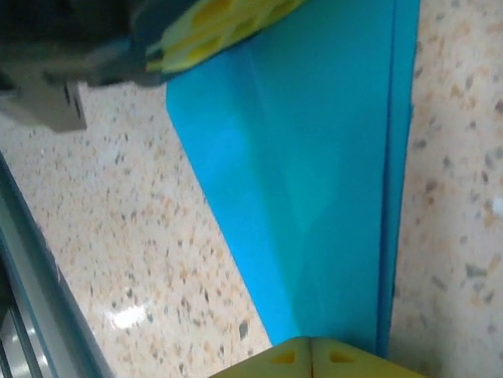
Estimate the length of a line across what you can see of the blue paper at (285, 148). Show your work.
Real span ≈ 8.6 cm
Edge pixels: (270, 340), (296, 11)
Apparent span = √((296 - 270)² + (340 - 11)²) = 330 px
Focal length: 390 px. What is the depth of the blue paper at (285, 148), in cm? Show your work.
Distance from the camera = focal length × real span / apparent span = 390 × 8.6 / 330 = 10.2 cm
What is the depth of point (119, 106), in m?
0.158
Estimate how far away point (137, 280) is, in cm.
14.0
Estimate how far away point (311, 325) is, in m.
0.097
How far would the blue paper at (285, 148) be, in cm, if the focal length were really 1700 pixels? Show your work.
Distance from the camera = focal length × real span / apparent span = 1700 × 8.6 / 330 = 44.3 cm
